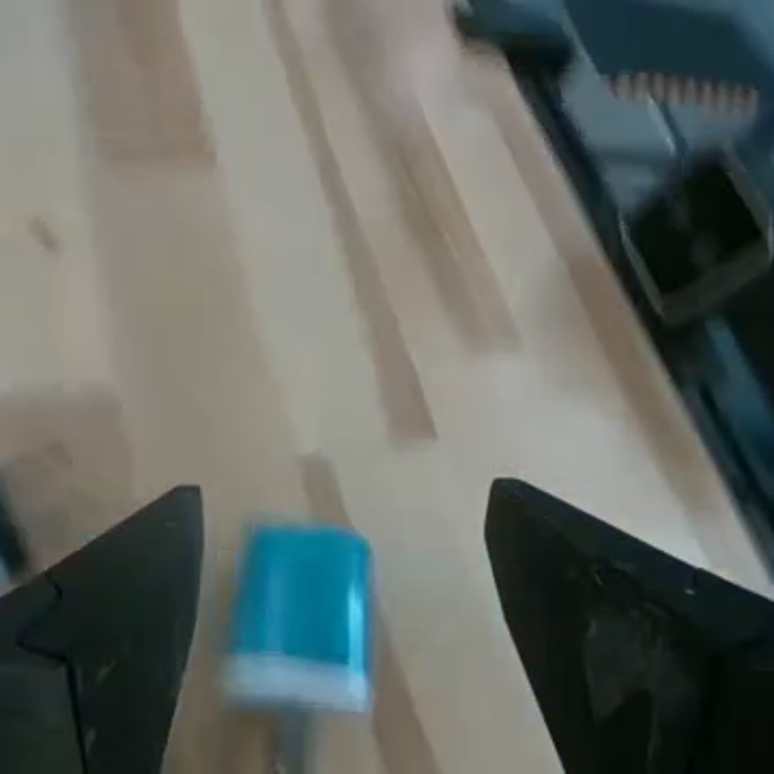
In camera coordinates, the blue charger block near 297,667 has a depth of 13.1 centimeters.
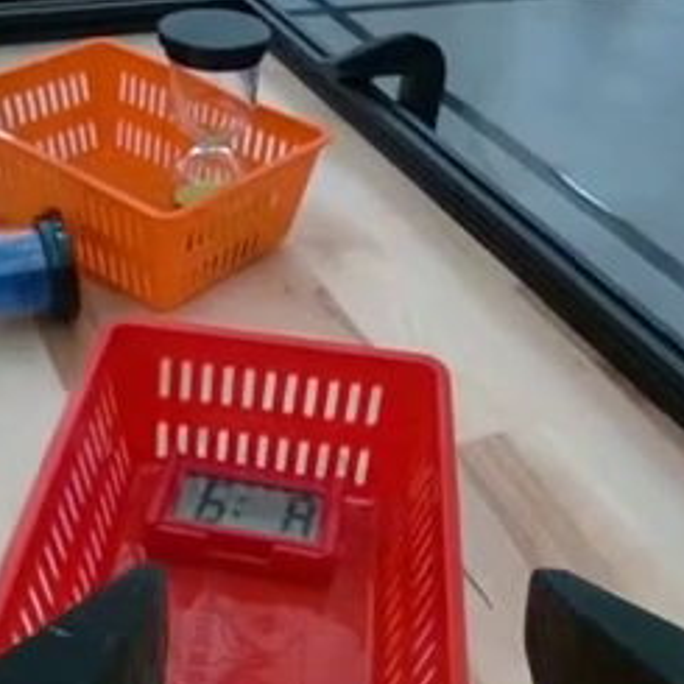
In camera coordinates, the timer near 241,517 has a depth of 29.6 centimeters.
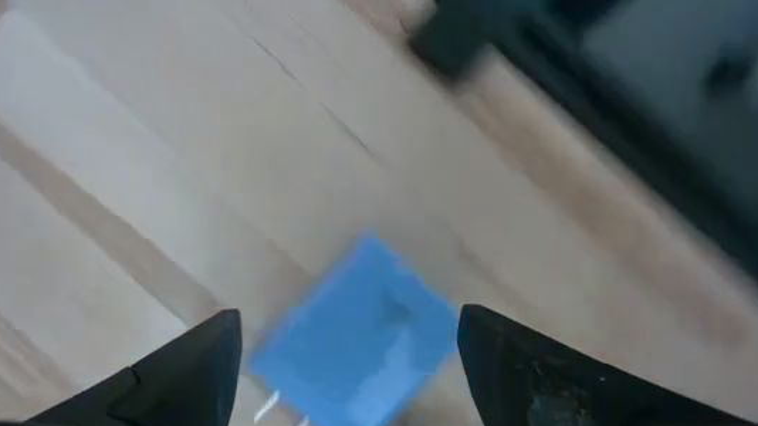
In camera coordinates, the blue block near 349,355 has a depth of 14.1 centimeters.
